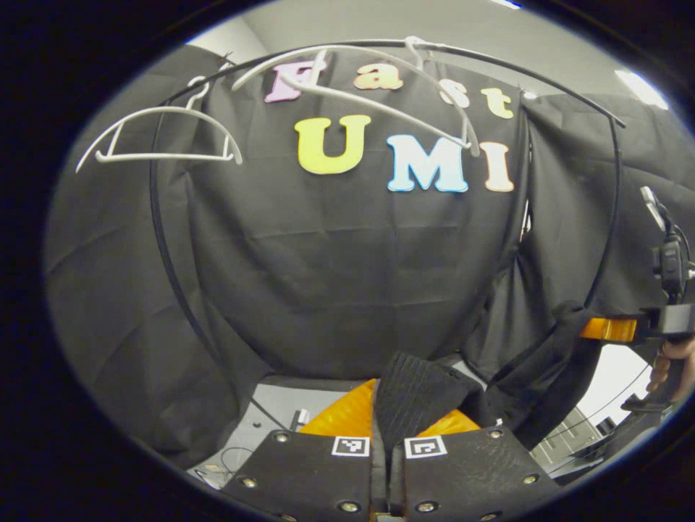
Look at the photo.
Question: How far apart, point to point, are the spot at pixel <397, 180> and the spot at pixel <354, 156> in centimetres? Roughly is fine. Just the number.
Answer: 22

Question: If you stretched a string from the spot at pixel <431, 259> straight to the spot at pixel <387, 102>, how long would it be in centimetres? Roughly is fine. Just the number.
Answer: 88

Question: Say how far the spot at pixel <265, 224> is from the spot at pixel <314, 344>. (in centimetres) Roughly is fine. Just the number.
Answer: 65

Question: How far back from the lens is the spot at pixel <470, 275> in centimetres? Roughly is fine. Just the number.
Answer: 101

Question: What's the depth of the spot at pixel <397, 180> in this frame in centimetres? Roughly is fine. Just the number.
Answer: 92

